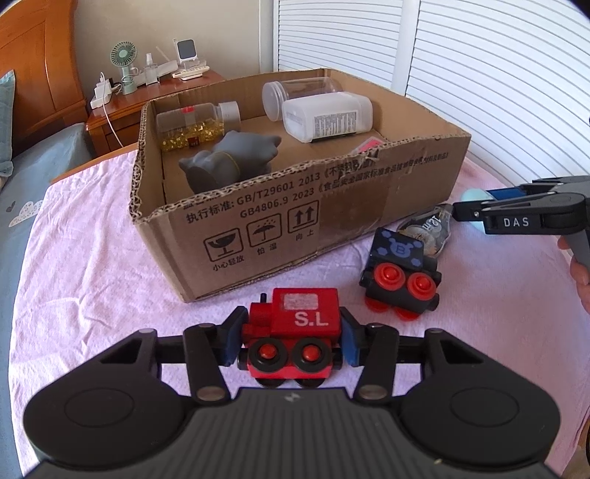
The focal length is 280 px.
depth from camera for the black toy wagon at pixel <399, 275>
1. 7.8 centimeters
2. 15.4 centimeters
2. 15.4 centimeters
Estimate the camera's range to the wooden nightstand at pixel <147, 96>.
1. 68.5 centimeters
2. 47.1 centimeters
1. 68.5 centimeters
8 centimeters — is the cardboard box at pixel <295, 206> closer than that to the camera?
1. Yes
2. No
2. No
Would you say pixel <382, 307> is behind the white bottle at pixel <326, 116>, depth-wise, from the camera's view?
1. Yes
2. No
2. No
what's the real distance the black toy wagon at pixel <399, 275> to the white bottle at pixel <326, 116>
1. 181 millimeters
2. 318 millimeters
1. 181 millimeters
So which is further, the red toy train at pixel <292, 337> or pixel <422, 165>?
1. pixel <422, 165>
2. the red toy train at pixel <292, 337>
1. pixel <422, 165>
